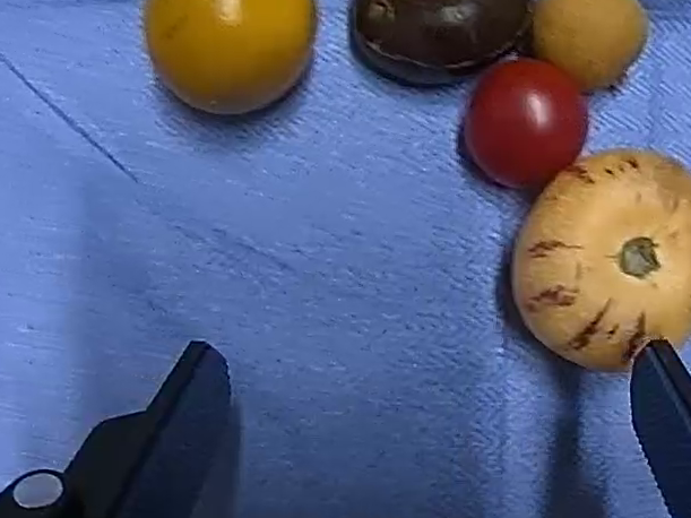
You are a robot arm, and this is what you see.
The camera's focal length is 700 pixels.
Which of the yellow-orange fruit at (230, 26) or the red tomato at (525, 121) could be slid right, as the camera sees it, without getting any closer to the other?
The red tomato.
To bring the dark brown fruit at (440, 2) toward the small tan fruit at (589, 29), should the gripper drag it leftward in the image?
No.
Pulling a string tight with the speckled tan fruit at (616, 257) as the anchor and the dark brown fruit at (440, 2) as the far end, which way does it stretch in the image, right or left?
Left.
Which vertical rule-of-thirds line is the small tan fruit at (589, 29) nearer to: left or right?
Right.
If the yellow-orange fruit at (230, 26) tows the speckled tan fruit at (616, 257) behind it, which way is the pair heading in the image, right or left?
Left.
